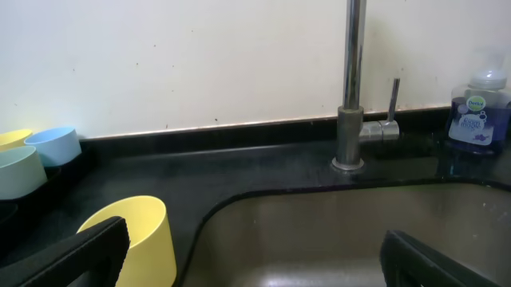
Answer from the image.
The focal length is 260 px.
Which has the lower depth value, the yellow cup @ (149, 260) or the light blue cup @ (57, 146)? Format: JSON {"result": "yellow cup"}
